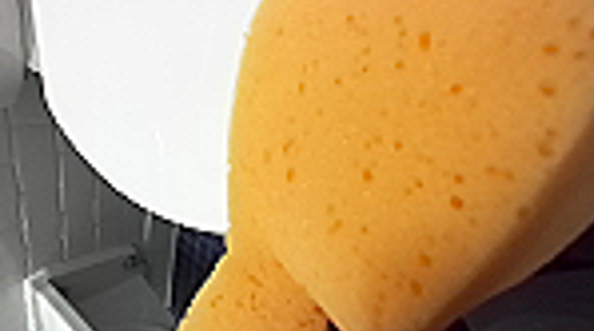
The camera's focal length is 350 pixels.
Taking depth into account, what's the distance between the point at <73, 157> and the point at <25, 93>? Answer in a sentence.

The actual distance between the point at <73, 157> and the point at <25, 93> is close to 18.2 cm.

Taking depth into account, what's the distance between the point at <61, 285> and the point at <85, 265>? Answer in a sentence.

The actual distance between the point at <61, 285> and the point at <85, 265> is close to 7.0 cm.

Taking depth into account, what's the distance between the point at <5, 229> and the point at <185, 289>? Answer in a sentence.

The actual distance between the point at <5, 229> and the point at <185, 289> is close to 61.9 cm.

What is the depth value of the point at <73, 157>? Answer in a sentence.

The distance between the lens and the point at <73, 157> is 83.3 cm.

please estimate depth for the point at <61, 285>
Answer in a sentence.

The range from the camera to the point at <61, 285> is 90.3 cm.

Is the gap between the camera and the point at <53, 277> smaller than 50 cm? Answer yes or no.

No

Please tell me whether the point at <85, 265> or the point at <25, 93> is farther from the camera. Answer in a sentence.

Comparing how far the point at <85, 265> and the point at <25, 93> are from the camera, the farther is the point at <85, 265>.

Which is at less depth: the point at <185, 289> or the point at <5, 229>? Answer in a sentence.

Comparing how far the point at <185, 289> and the point at <5, 229> are from the camera, the nearer is the point at <5, 229>.

